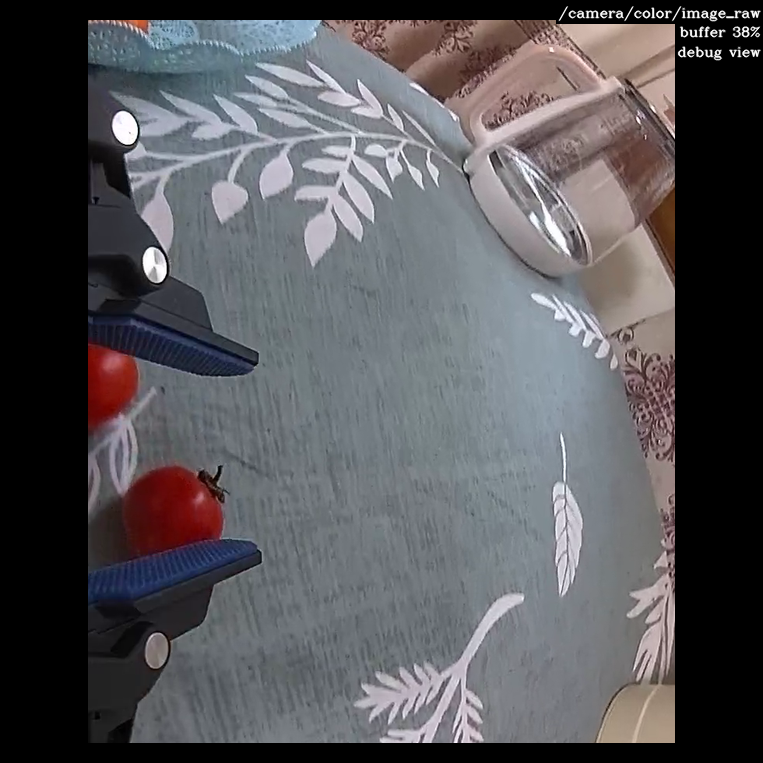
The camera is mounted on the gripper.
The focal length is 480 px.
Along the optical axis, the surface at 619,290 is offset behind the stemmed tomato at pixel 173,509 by 449 mm.
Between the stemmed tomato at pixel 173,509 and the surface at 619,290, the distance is 597 mm.
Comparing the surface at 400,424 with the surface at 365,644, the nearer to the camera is the surface at 365,644.
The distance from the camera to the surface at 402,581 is 179 mm.
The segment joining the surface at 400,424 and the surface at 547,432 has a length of 134 mm.
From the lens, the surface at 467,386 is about 261 mm away.
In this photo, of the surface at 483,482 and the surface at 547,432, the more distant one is the surface at 547,432.
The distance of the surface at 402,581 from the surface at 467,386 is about 119 mm.
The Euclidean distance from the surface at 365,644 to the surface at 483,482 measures 109 mm.
